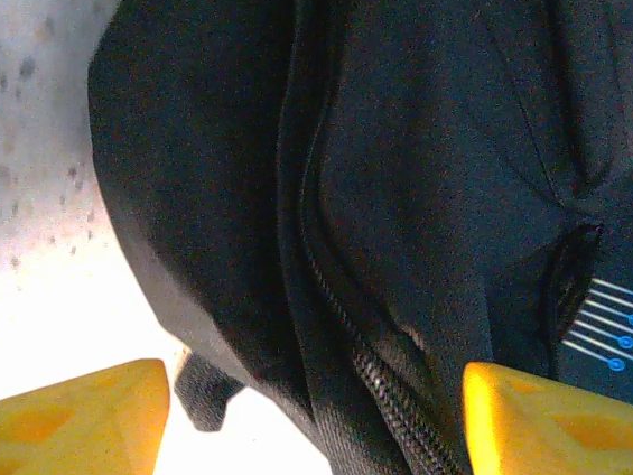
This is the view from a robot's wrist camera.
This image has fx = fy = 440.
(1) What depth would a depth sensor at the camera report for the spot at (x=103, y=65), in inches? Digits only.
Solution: 4.6
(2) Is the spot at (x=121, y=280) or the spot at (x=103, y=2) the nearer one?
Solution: spot at (x=103, y=2)
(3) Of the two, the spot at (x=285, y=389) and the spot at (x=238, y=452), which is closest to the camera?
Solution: spot at (x=285, y=389)
